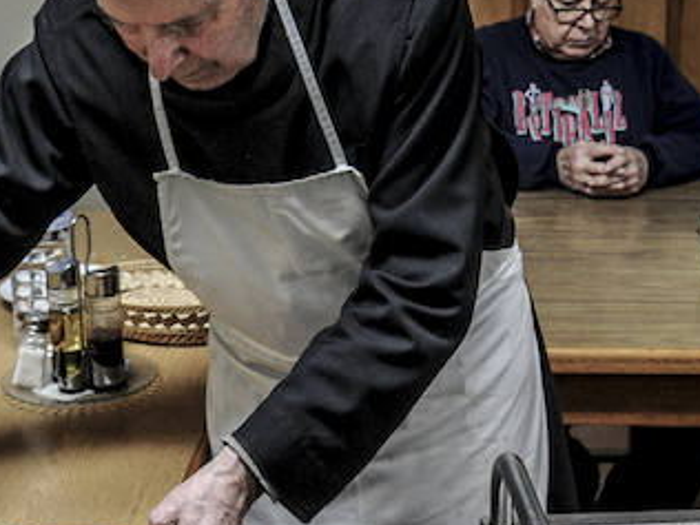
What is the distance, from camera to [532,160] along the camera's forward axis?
3364 mm

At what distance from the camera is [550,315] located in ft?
8.45

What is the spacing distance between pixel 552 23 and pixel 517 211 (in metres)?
0.52

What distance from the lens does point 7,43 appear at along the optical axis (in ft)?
20.1

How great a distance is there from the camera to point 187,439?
80.6 inches

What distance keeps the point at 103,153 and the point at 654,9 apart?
379 cm

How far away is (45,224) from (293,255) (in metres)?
0.32

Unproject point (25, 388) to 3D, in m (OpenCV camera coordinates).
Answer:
(-0.44, 0.17, 2.21)

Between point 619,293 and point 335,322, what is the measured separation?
1028 mm

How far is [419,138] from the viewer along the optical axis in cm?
171

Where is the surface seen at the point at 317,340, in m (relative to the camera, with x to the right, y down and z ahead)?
(-0.03, 0.08, 1.69)

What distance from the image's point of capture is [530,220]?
10.3ft

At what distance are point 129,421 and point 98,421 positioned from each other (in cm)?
4

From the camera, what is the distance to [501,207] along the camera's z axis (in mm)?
1947

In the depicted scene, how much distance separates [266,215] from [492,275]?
12.5 inches

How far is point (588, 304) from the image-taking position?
8.62ft

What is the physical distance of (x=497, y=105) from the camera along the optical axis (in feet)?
11.6

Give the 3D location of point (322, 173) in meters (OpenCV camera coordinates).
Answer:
(-0.03, -0.10, 1.77)
